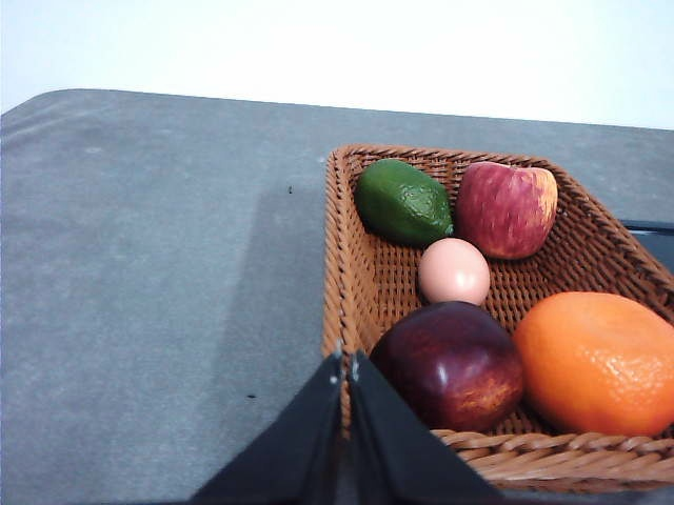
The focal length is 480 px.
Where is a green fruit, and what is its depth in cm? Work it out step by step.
Position in the image: (401, 202)
Opposite edges: (359, 180), (451, 231)
Size in pixels = sqrt((451 - 359)^2 + (231 - 180)^2) = 105 px
Actual size: about 8.0 cm
Depth = focal length * actual size / size in pixels = 480 * 8.0 / 105 = 36.6 cm
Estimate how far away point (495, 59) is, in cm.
67.3
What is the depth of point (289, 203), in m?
0.441
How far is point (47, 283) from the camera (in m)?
0.318
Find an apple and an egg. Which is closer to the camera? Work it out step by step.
Apple: pixel (507, 204), depth: about 32.8 cm
Egg: pixel (453, 267), depth: about 29.0 cm
Compare the depths: 29.0 < 32.8
Closer to the camera: egg
